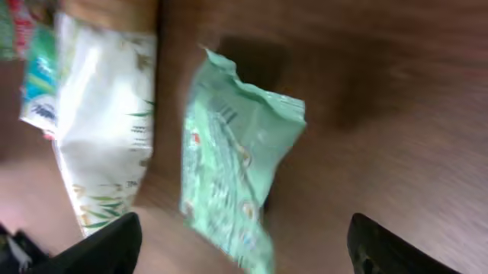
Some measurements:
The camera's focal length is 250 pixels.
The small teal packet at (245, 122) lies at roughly 11 cm from the camera.
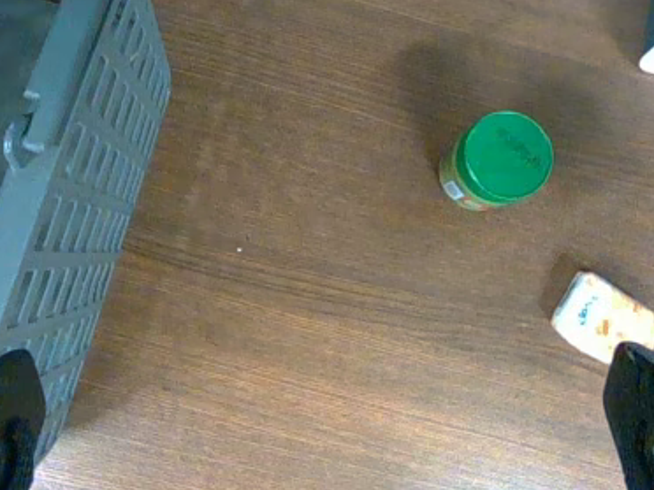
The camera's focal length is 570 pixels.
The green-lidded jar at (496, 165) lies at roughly 42 cm from the camera.
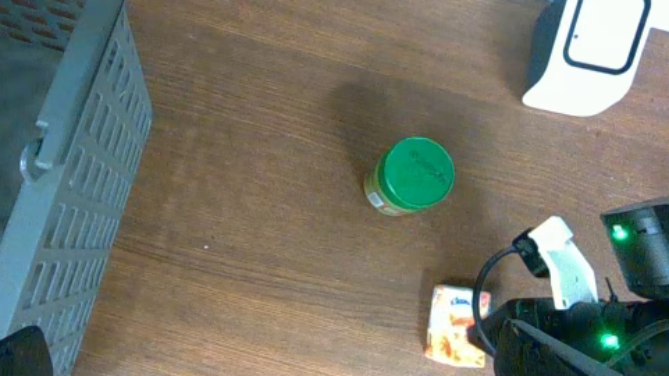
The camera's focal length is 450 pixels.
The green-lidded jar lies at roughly 42 cm from the camera.
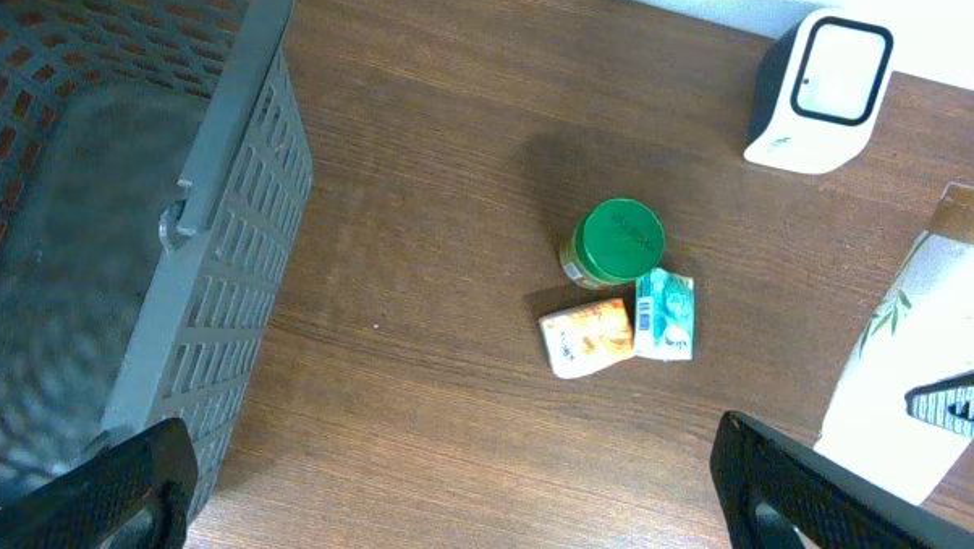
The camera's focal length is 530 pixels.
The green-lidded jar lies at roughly 42 cm from the camera.
